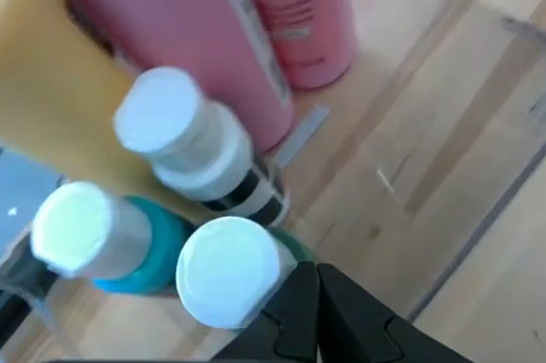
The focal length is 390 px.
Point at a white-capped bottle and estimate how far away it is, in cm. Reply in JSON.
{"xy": [174, 126], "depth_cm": 11.0}
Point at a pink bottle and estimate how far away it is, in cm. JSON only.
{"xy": [203, 36], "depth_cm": 12.9}
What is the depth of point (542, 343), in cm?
15.9
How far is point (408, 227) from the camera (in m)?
0.18
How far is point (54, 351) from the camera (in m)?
0.22
